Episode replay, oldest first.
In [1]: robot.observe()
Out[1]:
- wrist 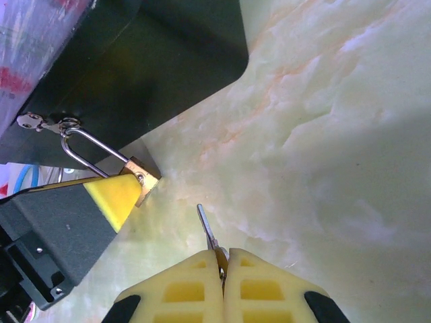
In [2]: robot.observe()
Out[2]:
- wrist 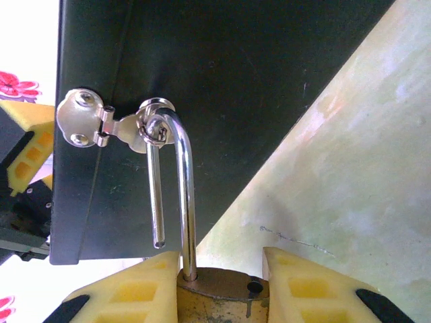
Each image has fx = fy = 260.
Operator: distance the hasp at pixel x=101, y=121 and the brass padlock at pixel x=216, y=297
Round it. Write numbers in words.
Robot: six centimetres
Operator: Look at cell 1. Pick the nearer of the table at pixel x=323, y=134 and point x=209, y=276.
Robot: point x=209, y=276
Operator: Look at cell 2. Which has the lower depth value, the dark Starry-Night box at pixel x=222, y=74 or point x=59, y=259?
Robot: the dark Starry-Night box at pixel x=222, y=74
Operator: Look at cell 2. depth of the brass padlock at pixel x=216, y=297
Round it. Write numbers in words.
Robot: seven centimetres
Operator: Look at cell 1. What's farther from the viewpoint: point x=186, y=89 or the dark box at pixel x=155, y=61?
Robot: point x=186, y=89
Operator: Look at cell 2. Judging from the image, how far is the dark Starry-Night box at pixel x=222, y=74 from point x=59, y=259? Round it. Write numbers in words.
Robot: sixteen centimetres
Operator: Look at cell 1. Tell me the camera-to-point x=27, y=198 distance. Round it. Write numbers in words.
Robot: fourteen centimetres
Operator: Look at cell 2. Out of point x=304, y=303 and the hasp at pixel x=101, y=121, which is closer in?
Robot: point x=304, y=303
